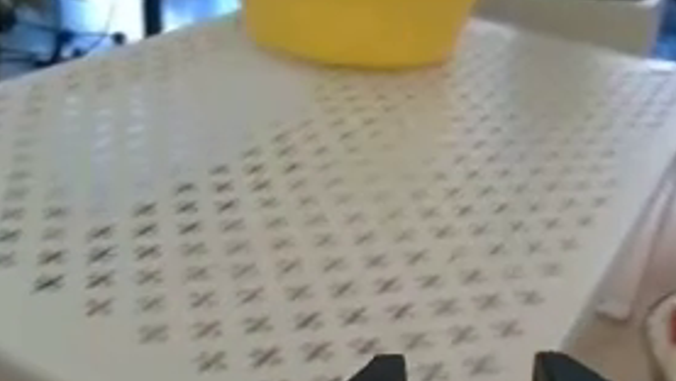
- Give me the range from the camera to the point at x=133, y=296. [cm] Return JSON.
- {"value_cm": 18.4}
- What distance separates the point at x=247, y=13 from the camera, in cm? Return JSON.
- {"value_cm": 34.3}
- how about the point at x=411, y=240, is it farther than 34 centimetres from the camera
Return JSON.
- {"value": false}
- Who's closer to the camera, the point at x=103, y=240 or the point at x=625, y=6? Return JSON.
- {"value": "point at x=103, y=240"}
- Kindly provide the distance between the point at x=411, y=240 and the point at x=247, y=13. [cm] Return JSON.
- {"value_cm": 16.6}
- Which has the lower depth value, the point at x=323, y=3 or the point at x=308, y=316? Return JSON.
- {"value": "point at x=308, y=316"}
